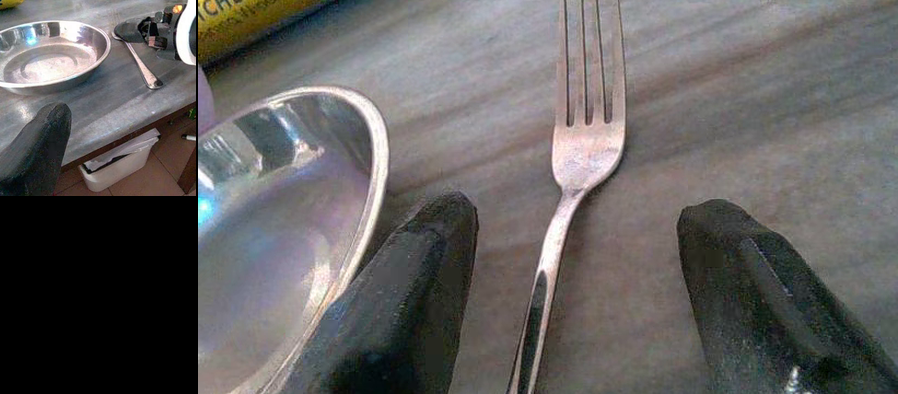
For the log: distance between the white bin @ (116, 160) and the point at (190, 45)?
Approximately 58.2 cm
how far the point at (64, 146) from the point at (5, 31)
Approximately 24.2 cm
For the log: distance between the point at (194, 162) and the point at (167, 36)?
Approximately 60.5 cm
